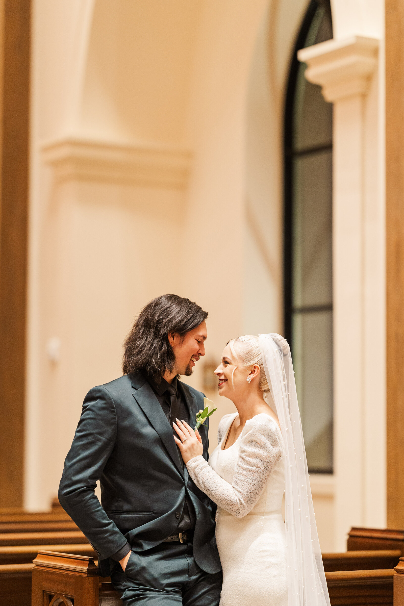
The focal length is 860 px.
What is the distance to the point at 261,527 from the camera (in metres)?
3.31

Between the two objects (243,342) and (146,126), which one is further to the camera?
(146,126)

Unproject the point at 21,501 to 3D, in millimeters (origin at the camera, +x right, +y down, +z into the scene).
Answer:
(-1738, 1910, 8328)

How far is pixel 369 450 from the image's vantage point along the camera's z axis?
574 cm

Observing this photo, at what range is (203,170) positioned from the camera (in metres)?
8.48

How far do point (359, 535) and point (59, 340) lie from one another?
458 cm

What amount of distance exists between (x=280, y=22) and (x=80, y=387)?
3.91 m

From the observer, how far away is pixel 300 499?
3361 millimetres

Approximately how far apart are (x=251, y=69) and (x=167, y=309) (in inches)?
198

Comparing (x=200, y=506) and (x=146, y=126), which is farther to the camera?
(x=146, y=126)

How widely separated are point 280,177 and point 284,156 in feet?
0.78

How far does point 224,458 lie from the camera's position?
338 centimetres

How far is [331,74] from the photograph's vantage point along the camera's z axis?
6039 millimetres

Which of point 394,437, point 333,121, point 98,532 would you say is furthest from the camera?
point 333,121

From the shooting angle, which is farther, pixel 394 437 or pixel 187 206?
pixel 187 206

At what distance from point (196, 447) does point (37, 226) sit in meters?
6.05

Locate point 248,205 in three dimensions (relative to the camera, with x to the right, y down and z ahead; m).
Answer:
(0.42, -0.89, 7.88)

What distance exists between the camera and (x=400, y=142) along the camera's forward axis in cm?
523

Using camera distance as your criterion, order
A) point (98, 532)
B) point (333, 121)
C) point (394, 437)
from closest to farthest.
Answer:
point (98, 532)
point (394, 437)
point (333, 121)

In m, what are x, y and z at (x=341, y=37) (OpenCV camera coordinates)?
(0.96, -1.84, 5.99)

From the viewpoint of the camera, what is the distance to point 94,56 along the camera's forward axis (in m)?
8.34

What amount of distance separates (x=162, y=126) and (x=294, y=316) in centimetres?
236

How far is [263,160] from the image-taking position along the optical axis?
8047 millimetres
